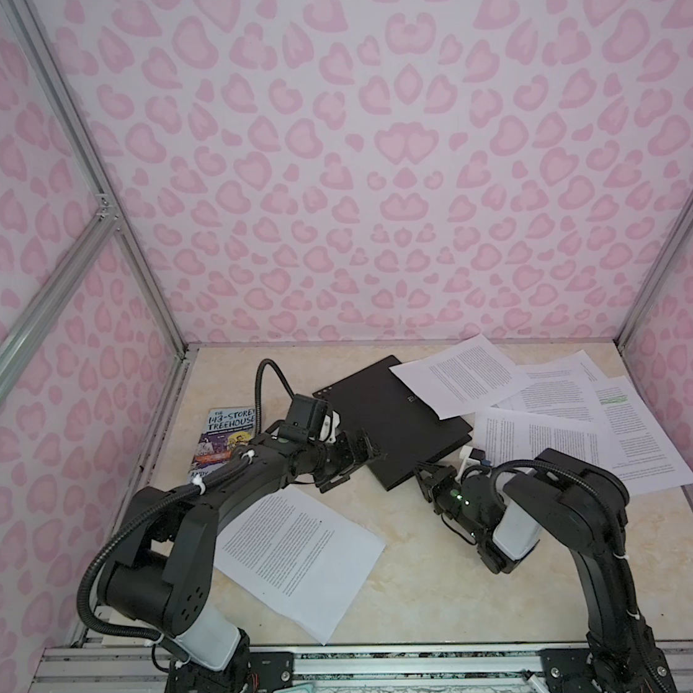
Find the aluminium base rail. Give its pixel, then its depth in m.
(94, 683), 0.763 m
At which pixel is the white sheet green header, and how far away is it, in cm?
(641, 445), 103.0 cm
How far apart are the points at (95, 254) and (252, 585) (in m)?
0.678
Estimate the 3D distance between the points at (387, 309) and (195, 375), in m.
0.521
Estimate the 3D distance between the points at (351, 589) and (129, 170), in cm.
90.8
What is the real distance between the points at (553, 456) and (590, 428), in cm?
48.6
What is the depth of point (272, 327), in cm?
123.0
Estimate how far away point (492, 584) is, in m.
0.844
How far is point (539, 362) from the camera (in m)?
1.191
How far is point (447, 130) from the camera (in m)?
0.880
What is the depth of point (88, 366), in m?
0.910
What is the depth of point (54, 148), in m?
0.810
